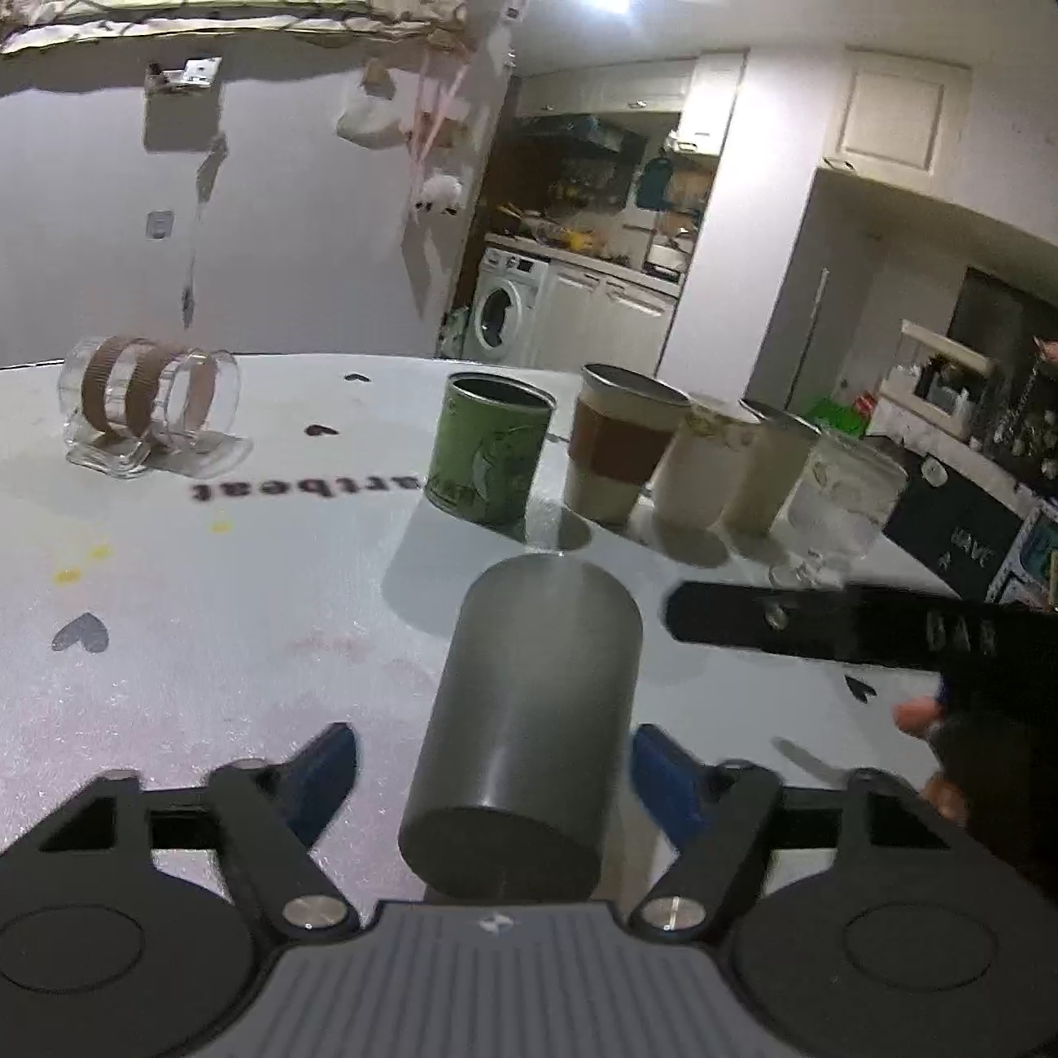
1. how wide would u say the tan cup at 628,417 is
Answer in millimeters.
64 millimeters
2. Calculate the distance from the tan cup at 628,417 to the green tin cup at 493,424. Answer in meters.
0.094 meters
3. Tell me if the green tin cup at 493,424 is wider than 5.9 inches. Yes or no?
No
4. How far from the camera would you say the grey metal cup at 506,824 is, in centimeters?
12.6 centimeters
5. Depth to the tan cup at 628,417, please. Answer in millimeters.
382 millimeters
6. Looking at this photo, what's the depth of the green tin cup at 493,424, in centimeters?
35.6 centimeters
